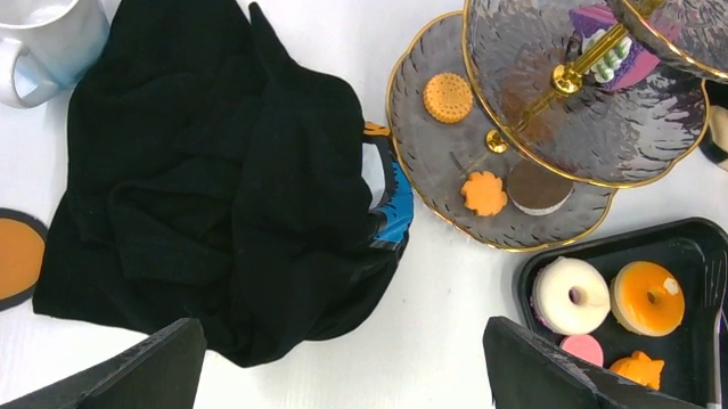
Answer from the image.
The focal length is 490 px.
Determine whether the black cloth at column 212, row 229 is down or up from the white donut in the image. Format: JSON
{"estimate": "up"}
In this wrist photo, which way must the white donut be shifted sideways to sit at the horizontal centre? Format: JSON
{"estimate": "left"}
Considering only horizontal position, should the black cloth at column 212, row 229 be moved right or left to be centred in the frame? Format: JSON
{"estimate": "right"}
